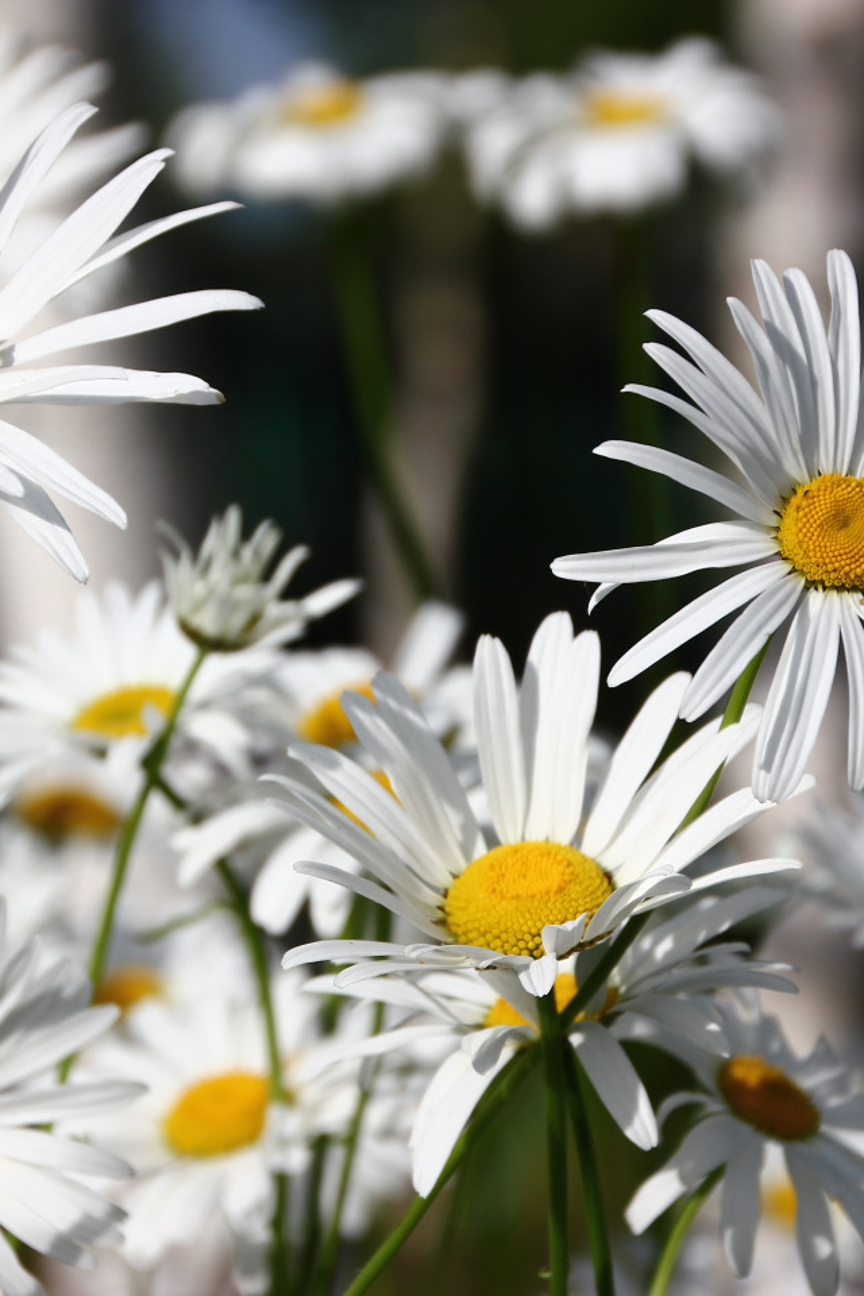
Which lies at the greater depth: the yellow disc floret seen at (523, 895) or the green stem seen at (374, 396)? the green stem
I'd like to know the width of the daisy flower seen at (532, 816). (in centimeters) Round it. 6 cm
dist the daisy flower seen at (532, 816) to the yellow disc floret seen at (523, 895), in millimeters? 24 mm
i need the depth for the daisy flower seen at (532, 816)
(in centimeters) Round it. 28 cm
